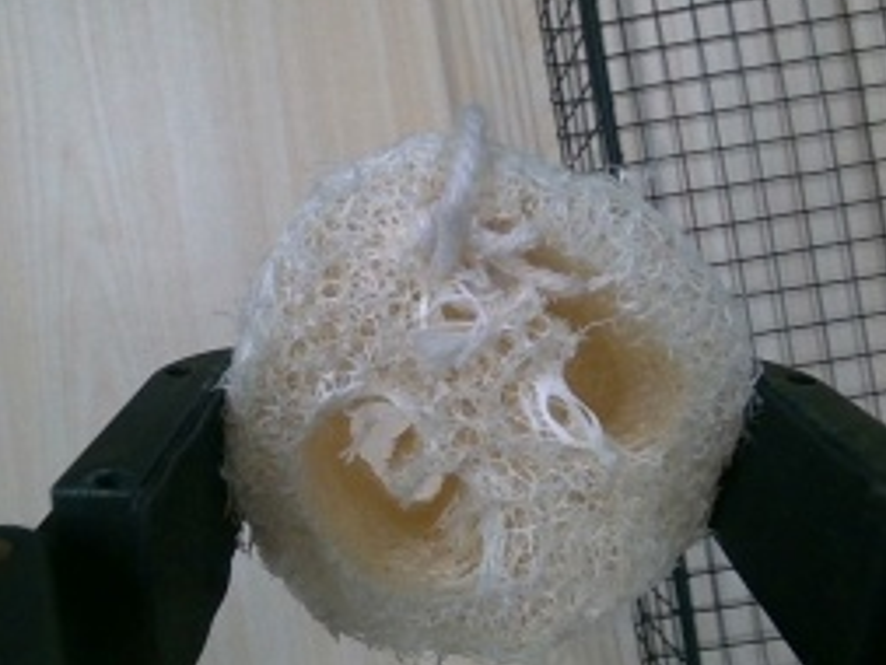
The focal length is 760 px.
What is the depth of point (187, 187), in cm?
27.4
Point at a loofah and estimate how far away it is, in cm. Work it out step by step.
Pixel: (492, 372)
Edges: (387, 644), (568, 174)
Size in pixels = √((568 − 387)² + (644 − 174)²) = 504 px
Real size ≈ 5.0 cm
Distance from the camera = focal length × real size / size in pixels = 760 × 5.0 / 504 = 7.5 cm
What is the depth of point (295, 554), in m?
0.078
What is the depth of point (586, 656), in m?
0.265
